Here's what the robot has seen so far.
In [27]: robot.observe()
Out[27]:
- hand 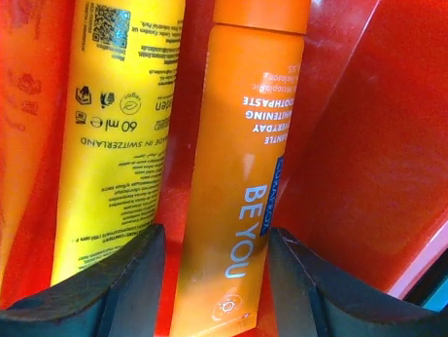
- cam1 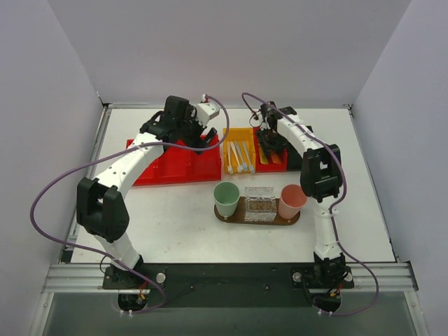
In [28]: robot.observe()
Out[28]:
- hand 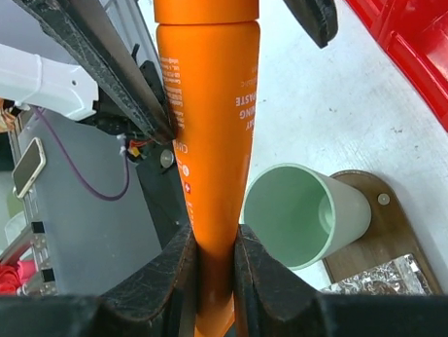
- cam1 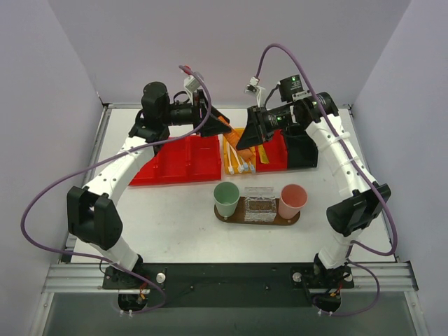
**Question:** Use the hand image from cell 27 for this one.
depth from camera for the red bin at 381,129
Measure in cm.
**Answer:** Somewhere near 12.3 cm.

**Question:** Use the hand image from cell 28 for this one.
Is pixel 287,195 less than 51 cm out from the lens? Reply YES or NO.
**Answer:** YES

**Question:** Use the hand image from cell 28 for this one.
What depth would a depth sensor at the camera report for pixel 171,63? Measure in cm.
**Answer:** Estimated at 10.2 cm.

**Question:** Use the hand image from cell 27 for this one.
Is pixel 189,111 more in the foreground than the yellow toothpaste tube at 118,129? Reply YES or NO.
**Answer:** NO

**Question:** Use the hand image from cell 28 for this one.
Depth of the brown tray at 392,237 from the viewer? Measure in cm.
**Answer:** The brown tray at 392,237 sits about 38.1 cm away.

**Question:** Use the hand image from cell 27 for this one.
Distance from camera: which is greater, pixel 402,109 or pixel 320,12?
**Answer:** Pixel 320,12 is the farther one.

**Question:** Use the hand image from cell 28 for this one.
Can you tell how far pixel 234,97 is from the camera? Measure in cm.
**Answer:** Approximately 10.3 cm.

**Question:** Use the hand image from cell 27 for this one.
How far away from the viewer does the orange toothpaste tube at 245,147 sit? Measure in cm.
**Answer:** The camera is 12.2 cm from the orange toothpaste tube at 245,147.

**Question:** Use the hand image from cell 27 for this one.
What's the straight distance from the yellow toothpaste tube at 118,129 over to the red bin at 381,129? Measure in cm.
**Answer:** Close to 8.2 cm.

